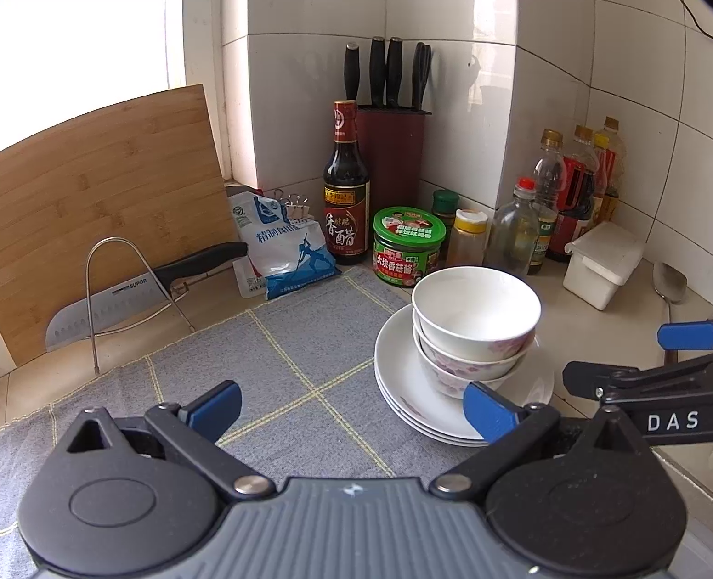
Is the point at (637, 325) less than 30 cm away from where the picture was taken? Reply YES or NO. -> NO
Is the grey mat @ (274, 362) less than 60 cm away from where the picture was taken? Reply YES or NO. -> YES
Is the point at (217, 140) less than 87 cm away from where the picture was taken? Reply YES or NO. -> YES
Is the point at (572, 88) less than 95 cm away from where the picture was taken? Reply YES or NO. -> YES
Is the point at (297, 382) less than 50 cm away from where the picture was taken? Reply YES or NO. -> YES
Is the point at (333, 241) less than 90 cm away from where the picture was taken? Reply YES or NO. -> YES
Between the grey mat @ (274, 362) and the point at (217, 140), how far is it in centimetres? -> 38.8 cm
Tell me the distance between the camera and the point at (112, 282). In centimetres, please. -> 33.9 cm
